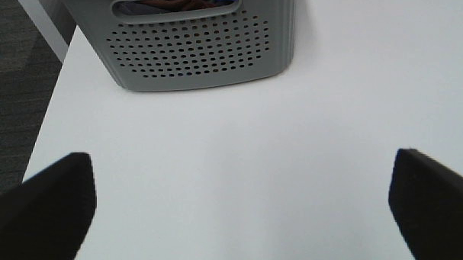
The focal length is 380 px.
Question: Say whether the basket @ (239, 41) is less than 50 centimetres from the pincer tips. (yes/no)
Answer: Yes

